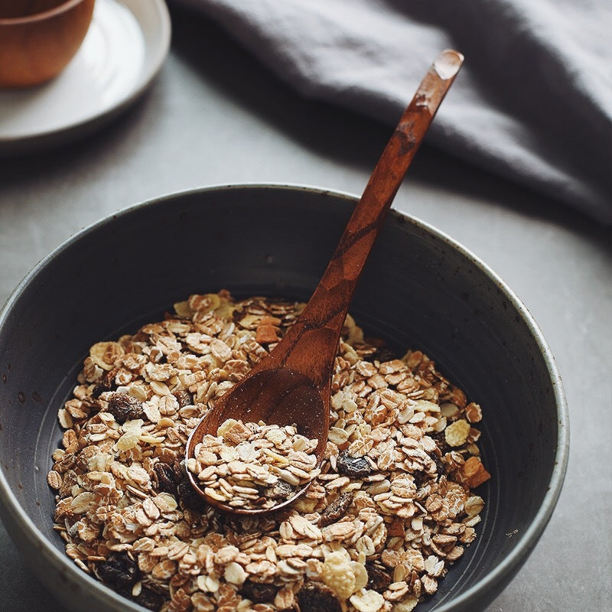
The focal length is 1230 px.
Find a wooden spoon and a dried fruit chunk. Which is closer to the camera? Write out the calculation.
Wooden spoon: pixel (327, 306), depth ~ 36.3 cm
Dried fruit chunk: pixel (118, 571), depth ~ 32.3 cm
Depths: 32.3 < 36.3
Closer to the camera: dried fruit chunk
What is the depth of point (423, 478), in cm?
34.8
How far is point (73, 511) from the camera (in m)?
0.336
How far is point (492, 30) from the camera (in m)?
0.464
